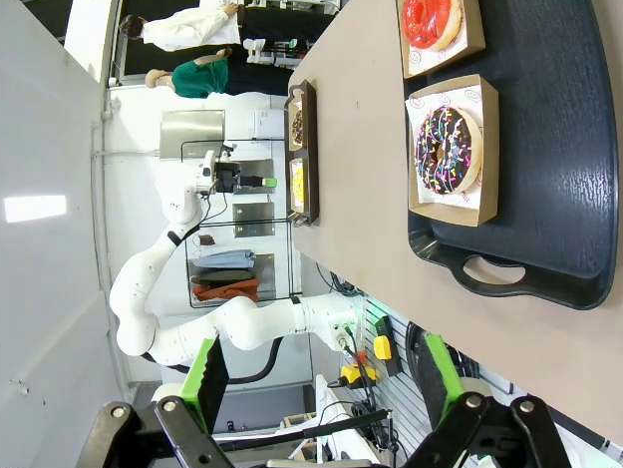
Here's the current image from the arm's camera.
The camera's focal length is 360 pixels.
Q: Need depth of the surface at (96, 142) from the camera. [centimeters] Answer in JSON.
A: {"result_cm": 370.6}
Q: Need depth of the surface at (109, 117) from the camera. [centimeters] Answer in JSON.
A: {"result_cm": 397.2}
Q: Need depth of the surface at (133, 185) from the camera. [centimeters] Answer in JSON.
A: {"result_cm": 409.7}
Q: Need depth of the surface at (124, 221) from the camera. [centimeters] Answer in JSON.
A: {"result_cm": 407.5}
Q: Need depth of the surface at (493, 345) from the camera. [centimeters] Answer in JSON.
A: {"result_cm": 33.4}
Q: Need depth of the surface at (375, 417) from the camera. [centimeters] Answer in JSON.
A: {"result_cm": 73.8}
